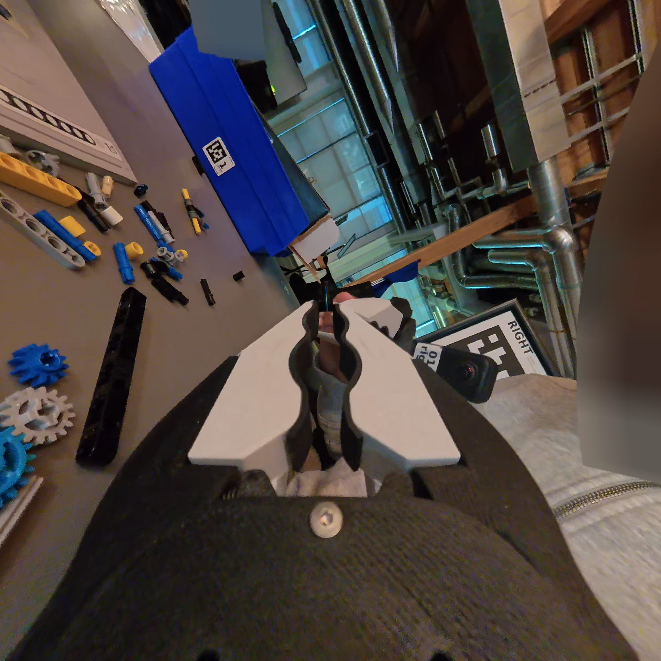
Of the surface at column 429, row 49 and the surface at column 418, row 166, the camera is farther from the surface at column 418, row 166.
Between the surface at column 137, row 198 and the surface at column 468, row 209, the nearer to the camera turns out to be the surface at column 137, row 198.
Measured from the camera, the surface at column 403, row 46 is 384 cm away.
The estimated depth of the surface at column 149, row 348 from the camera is 14 cm.
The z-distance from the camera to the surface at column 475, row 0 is 208 cm.
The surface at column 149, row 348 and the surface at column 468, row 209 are 459 cm apart.
